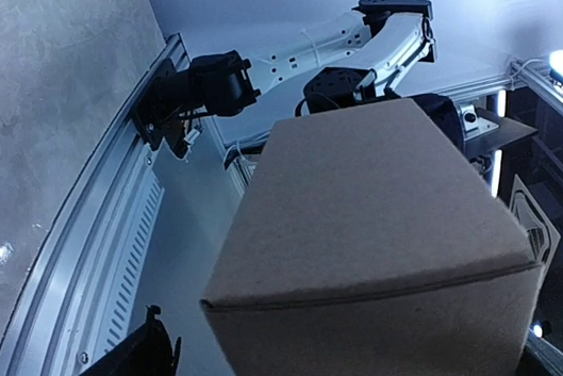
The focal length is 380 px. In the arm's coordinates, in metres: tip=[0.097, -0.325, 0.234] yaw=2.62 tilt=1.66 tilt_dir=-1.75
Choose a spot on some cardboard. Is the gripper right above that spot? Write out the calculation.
Cardboard: at (375, 283)
Going straight down, the gripper lands: left of the image
Error right in the image ≈ -0.032 m (as if seen from straight overhead; perspective puts the point's pixel right of the landing spot)
Error up in the image ≈ -0.036 m
Image right, in the arm's axes = (cos(yaw), sin(yaw)) = (cos(2.62), sin(2.62)) = (-0.867, 0.498)
Image up, in the arm's axes = (-sin(yaw), cos(yaw)) = (-0.498, -0.867)
Move = error right · image right + error up · image up = -0.032 · (-0.867, 0.498) + (-0.036) · (-0.498, -0.867) = (0.046, 0.015) m
New position = tip + move = (0.097, -0.325) + (0.046, 0.015) = (0.143, -0.310) m
Distance to move = √(0.046² + 0.015²) = 0.048 m
Lined up (within 0.02 m)? 0.048 ≥ 0.02, so no
